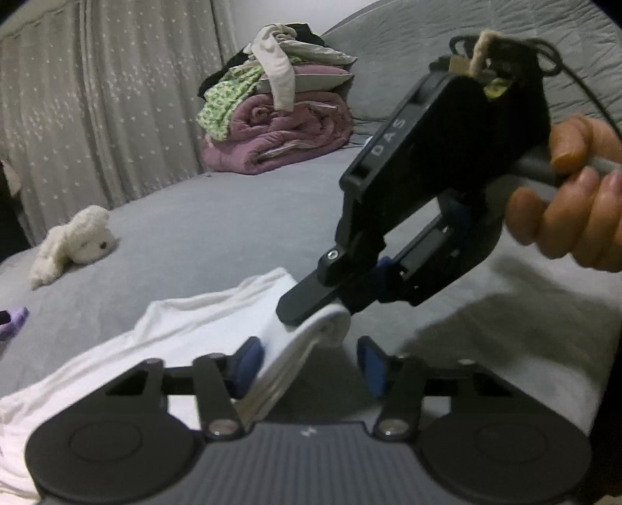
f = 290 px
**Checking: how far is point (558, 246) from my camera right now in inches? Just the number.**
3.7

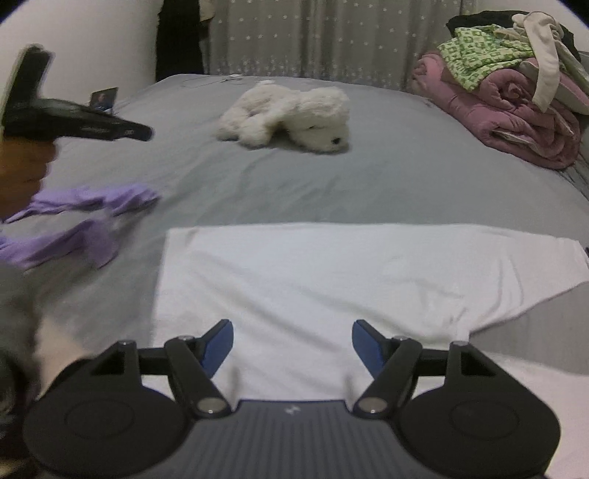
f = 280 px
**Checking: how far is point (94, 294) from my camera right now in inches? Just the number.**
8.7

